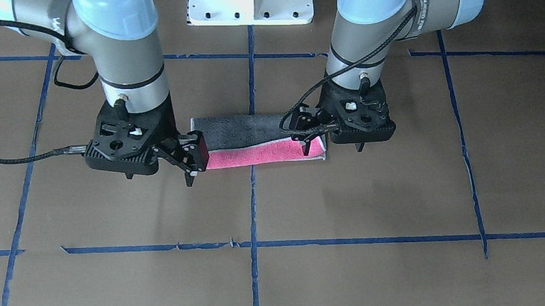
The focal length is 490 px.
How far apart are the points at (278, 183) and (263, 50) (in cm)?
30.3
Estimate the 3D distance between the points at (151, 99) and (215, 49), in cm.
46.3
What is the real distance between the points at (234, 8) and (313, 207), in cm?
46.3
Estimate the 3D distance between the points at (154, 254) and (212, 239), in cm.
9.8
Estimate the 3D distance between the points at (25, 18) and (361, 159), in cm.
58.7
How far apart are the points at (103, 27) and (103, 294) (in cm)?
46.1
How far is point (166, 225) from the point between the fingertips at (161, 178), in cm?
12.6
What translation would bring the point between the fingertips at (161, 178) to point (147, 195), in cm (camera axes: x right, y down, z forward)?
-5.4, 2.8, 11.7
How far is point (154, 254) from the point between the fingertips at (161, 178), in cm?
14.8
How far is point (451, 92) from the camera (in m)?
0.98
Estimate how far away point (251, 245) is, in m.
0.83
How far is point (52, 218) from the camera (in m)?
0.84
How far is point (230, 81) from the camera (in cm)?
96.8
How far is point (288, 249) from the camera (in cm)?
83.1
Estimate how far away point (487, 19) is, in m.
1.06
